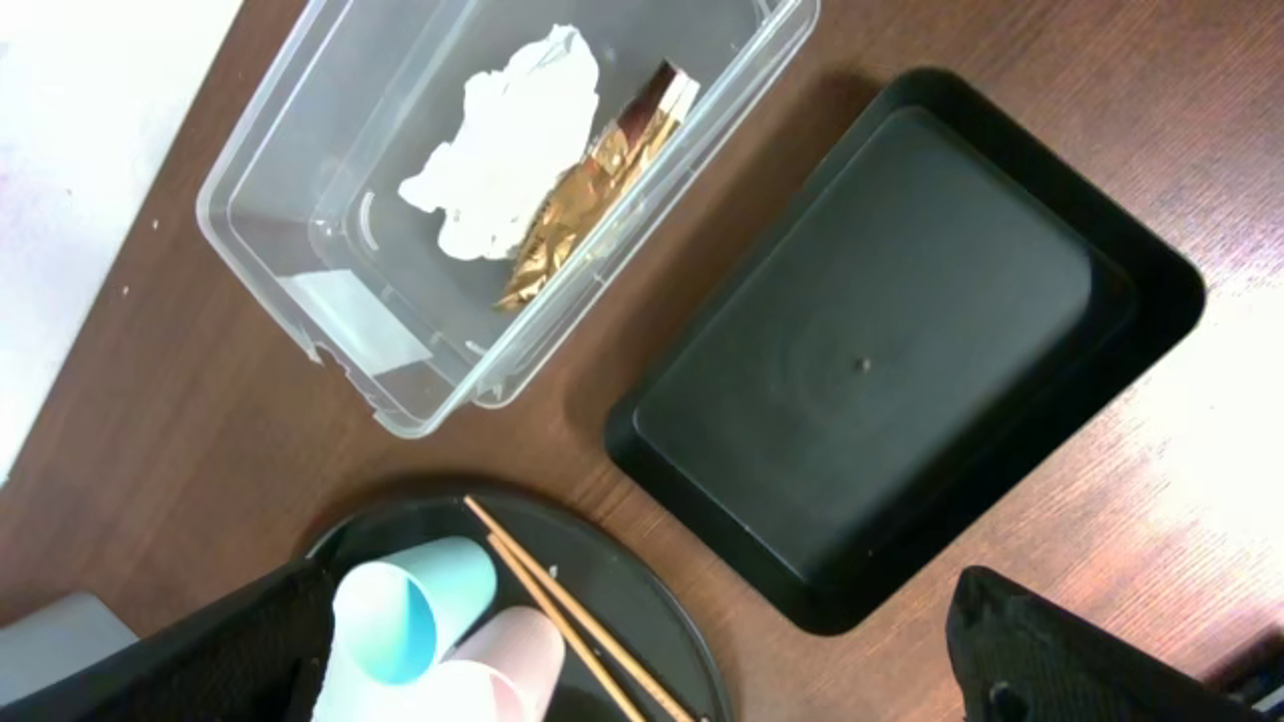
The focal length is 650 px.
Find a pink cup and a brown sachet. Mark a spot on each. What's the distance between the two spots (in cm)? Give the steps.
Pink cup: at (492, 682), depth ≈ 41.1 cm
Brown sachet: at (594, 183), depth ≈ 37.3 cm
Offset across the image ≈ 31.3 cm
Depth offset = 41.1 - 37.3 = 3.8 cm
Total distance = √(offset across the image² + depth offset²) = √(31.3² + 3.8²) = 31.5 cm
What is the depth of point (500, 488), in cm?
45.6
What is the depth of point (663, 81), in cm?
35.1
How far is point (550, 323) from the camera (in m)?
0.413
